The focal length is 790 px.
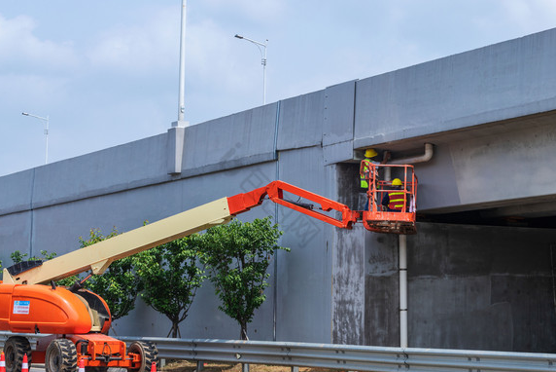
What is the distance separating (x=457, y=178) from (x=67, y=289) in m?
9.72

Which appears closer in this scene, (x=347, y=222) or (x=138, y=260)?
(x=347, y=222)

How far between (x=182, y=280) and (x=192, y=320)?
6.77ft

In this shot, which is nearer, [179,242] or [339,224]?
[339,224]

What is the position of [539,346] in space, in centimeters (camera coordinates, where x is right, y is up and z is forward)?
(752, -459, 2266)

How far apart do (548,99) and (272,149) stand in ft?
27.1

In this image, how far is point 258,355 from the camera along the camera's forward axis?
60.3ft

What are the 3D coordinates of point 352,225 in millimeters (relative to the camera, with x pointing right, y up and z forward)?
(1738, -921, 18400)

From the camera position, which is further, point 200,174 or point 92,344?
point 200,174

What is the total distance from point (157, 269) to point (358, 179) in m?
6.34

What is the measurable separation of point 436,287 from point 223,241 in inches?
224

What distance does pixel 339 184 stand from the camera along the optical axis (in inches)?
780

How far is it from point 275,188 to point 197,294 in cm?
764

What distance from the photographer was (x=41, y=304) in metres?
18.5

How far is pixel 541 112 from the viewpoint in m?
15.8

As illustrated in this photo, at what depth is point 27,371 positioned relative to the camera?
56.6ft

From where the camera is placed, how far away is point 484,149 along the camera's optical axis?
17824mm

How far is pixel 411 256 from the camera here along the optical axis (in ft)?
65.8

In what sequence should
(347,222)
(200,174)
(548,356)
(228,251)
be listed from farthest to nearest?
(200,174) > (228,251) > (347,222) > (548,356)

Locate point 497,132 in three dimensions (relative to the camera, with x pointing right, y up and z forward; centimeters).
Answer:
(485, 117, 1747)

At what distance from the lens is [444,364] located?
48.2 ft

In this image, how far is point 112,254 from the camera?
730 inches

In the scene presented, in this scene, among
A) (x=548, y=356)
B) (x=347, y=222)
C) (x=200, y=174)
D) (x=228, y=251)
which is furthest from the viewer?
(x=200, y=174)
